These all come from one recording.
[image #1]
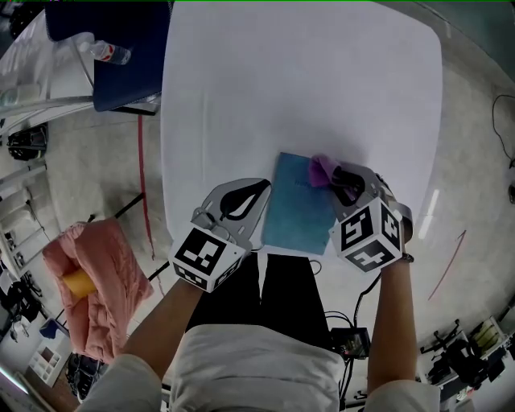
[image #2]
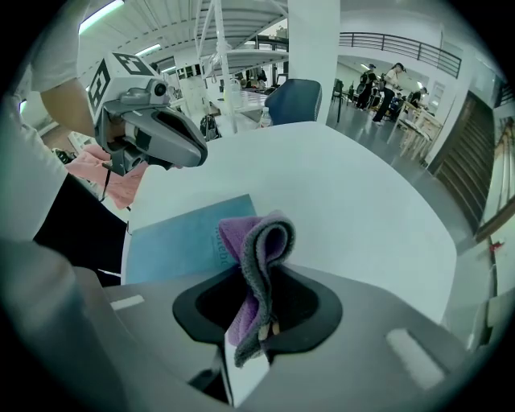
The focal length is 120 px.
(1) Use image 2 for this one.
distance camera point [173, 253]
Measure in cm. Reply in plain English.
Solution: Close to 13.4 cm.
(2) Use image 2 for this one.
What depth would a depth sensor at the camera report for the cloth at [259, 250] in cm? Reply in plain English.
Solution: It's about 8.2 cm away.
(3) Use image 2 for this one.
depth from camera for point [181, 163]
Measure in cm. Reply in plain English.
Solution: Roughly 12.1 cm.
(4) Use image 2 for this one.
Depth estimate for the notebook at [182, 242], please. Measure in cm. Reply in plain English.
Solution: Around 14.4 cm.
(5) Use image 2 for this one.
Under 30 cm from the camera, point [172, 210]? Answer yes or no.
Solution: Yes.
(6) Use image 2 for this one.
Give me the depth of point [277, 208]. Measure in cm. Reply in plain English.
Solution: 17.6 cm, roughly.
